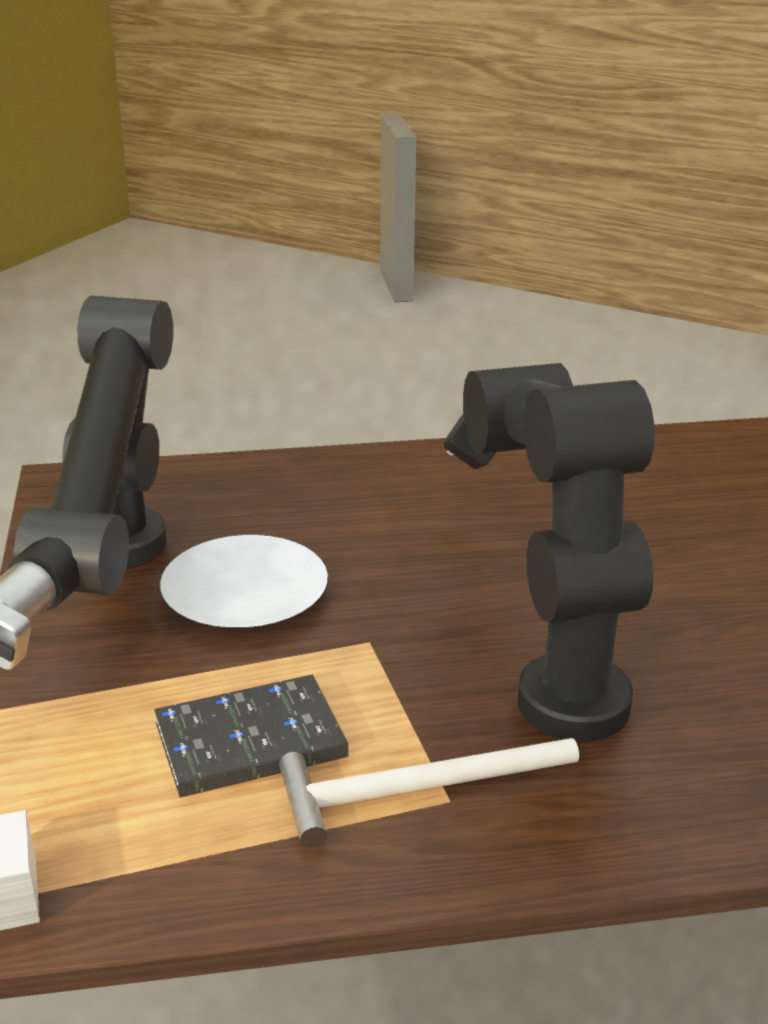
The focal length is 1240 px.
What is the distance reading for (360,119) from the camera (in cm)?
450.2

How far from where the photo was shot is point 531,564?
1.31 metres

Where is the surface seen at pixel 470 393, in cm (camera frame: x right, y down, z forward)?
(9.8, -13.5, 141.1)

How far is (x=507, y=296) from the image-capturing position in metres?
4.45

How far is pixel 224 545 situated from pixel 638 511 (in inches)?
23.09

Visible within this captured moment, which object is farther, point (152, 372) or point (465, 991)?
point (152, 372)

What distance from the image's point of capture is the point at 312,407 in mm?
3647

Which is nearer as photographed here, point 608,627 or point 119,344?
point 608,627

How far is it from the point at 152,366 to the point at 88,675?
0.41 meters

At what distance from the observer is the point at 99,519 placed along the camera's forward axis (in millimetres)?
1347

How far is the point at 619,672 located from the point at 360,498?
1.765 feet

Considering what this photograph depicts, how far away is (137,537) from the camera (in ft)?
5.33

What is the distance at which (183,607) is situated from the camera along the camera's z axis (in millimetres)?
1522

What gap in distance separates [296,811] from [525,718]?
29.1 cm

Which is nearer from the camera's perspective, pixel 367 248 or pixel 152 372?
pixel 152 372

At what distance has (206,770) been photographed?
1266mm

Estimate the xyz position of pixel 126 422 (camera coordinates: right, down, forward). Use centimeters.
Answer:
(-30.8, -10.7, 148.1)
